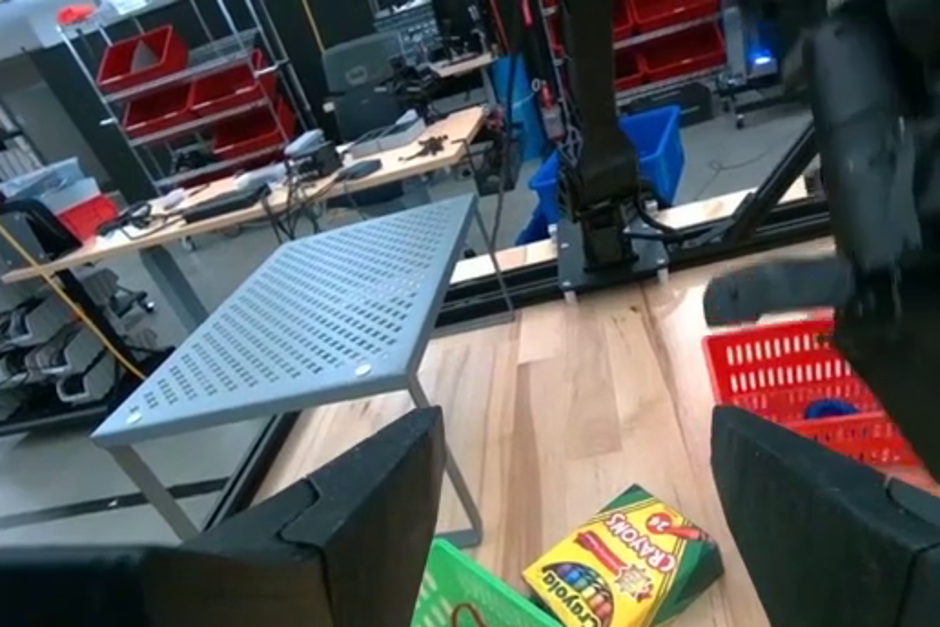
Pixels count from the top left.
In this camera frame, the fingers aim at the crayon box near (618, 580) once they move down.
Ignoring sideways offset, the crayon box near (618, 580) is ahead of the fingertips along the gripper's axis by seventeen centimetres.
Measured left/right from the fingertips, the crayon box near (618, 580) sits four centimetres to the right.
